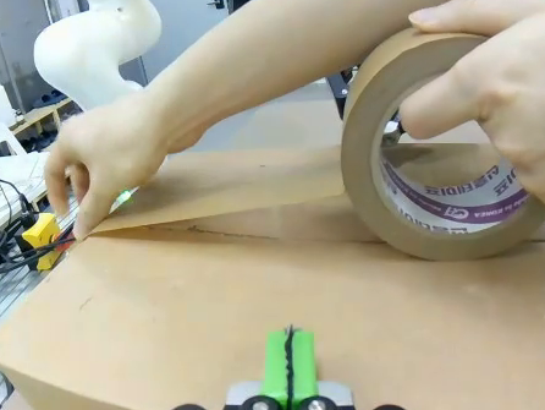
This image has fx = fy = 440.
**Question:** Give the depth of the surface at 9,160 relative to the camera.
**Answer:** 1.097 meters

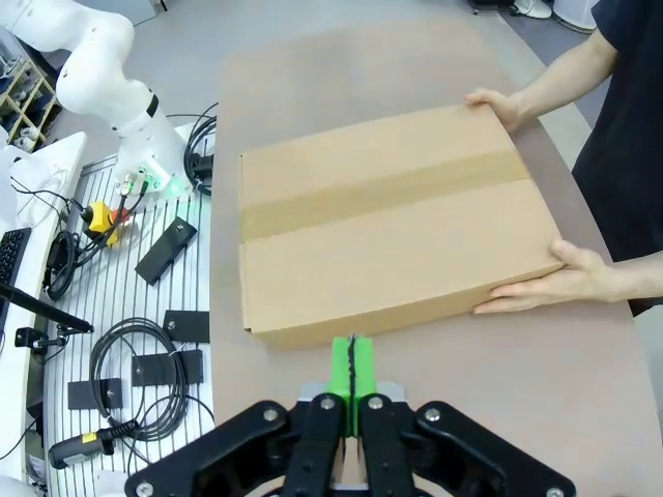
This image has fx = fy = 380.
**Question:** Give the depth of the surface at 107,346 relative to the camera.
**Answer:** 0.616 meters

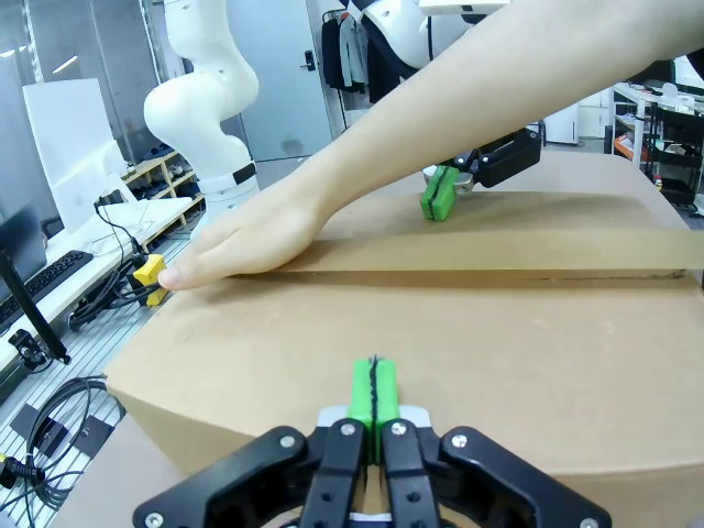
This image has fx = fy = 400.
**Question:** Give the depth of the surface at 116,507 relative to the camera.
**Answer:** 0.223 meters

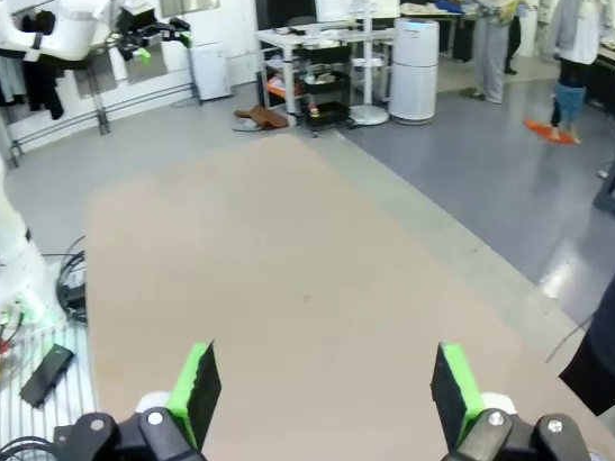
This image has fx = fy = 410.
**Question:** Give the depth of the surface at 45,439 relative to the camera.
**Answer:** 0.558 meters

